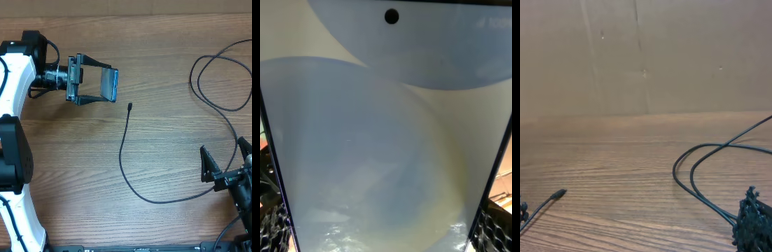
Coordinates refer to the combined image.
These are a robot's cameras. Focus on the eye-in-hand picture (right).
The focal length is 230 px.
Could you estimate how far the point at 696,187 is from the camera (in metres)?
0.368

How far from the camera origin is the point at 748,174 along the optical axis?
0.380 metres

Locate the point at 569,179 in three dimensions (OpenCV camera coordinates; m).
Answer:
(-0.146, 0.102, 0.424)

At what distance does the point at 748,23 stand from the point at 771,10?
0.155 feet

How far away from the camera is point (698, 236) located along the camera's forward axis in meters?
0.289

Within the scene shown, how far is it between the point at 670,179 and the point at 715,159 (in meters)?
0.097

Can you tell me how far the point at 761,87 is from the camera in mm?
568

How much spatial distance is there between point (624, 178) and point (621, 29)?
14.99 inches

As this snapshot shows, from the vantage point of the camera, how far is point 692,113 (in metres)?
0.625

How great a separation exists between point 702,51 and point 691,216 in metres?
0.396

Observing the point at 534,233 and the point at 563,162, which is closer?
the point at 534,233

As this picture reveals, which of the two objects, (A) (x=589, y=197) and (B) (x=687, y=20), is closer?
(A) (x=589, y=197)

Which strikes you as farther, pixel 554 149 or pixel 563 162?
pixel 554 149

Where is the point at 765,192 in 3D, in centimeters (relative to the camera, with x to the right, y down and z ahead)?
(17.4, 9.8, 34.2)

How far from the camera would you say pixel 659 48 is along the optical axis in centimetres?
57.7

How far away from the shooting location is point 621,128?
0.594 meters

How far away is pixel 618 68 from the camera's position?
2.042 feet
